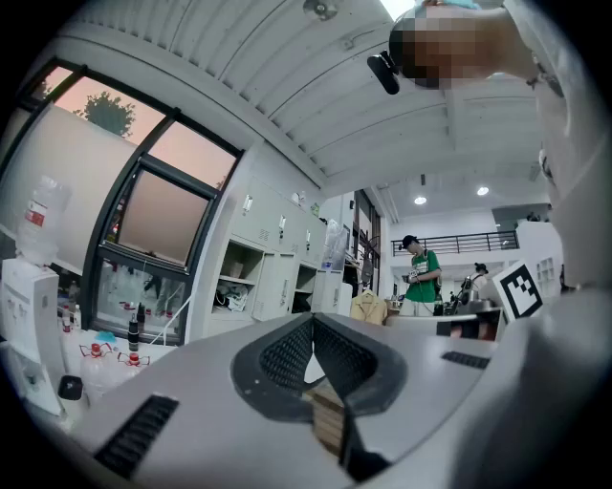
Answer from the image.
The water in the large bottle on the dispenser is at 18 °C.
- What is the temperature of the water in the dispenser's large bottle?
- The water is at 18 °C.
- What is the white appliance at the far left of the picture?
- A water dispenser
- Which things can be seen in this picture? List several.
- Gripper, lockers, windows, water dispenser, people, railing, bottles
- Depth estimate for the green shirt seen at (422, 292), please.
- 4.7 ft
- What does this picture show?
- A fisheye view past a gripper's dark textured jaws into a white room with lockers, large windows, a water dispenser and a few people.
